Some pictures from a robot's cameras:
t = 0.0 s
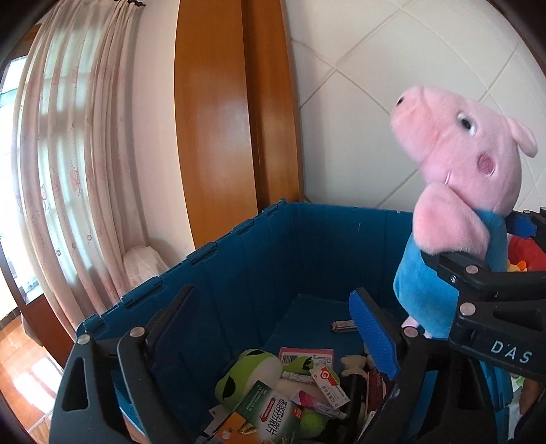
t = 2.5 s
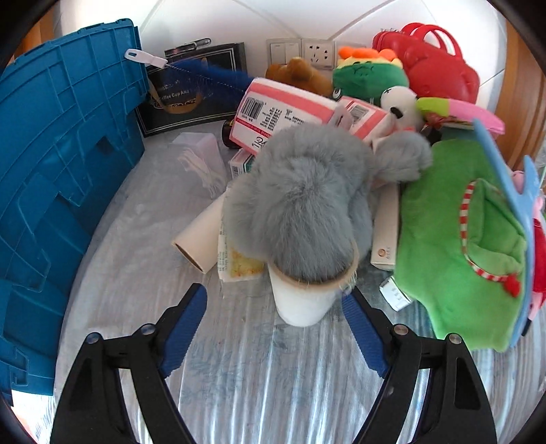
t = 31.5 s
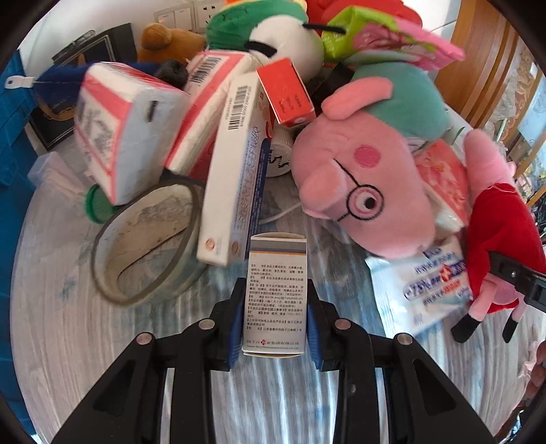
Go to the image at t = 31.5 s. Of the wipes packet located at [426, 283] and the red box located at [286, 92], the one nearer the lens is the red box.
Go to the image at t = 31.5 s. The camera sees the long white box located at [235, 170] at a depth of 4.9 in.
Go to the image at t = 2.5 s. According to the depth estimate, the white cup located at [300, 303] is 4.3 in from the camera.
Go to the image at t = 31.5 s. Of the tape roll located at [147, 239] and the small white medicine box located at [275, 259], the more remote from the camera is the tape roll.
